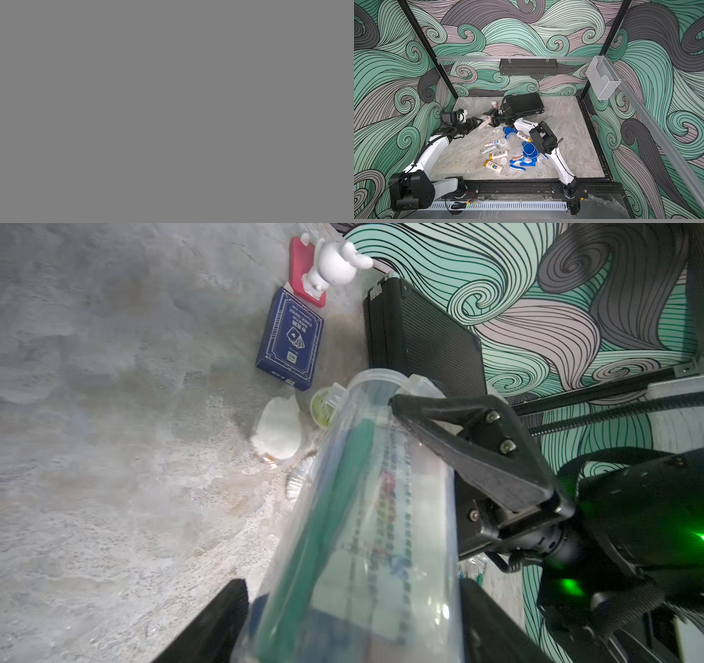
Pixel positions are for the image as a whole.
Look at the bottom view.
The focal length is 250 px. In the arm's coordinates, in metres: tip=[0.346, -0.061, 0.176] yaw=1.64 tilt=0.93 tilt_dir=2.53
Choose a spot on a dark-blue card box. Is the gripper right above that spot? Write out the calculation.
Dark-blue card box: pixel (292, 337)
Where the gripper would land: (226, 540)
Offset right in the picture ≈ 0.044 m
Offset up in the picture ≈ 0.197 m
Picture right, in the arm's axes = (cos(yaw), sin(yaw)) = (cos(1.64), sin(1.64)) = (-0.069, 0.998)
Picture up, in the arm's axes = (-sin(yaw), cos(yaw)) = (-0.998, -0.069)
Move = offset right × picture right + offset up × picture up = 0.044 × (-0.069, 0.998) + 0.197 × (-0.998, -0.069) = (-0.200, 0.030) m
Target = tip + move = (0.346, -0.061) + (-0.200, 0.030) = (0.146, -0.031) m
Distance to move = √((-0.200)² + 0.030²) = 0.202 m
Lined up (within 0.02 m)? 0.202 ≥ 0.02, so no
